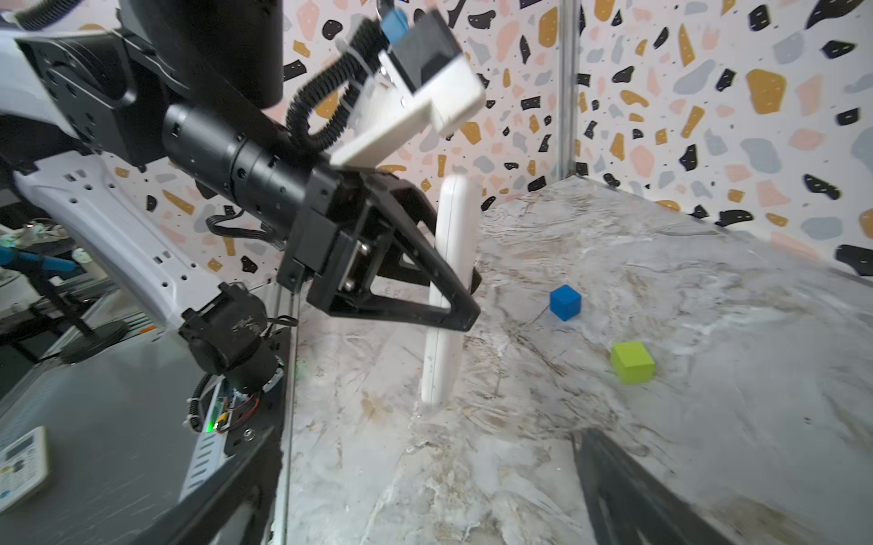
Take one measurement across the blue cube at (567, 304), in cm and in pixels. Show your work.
Physical span ≈ 4.6 cm
Edge pixels: (552, 291), (578, 314)
Span in the image = √((578 − 552)² + (314 − 291)²) = 35 px
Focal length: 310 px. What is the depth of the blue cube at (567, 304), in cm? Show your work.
Depth = focal length × physical span ÷ span in the image = 310 × 4.6 ÷ 35 = 40.7 cm
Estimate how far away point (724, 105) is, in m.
0.473
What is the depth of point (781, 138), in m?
0.426
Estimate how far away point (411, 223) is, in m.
0.165
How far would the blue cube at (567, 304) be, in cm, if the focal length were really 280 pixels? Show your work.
Depth = focal length × physical span ÷ span in the image = 280 × 4.6 ÷ 35 = 36.8 cm
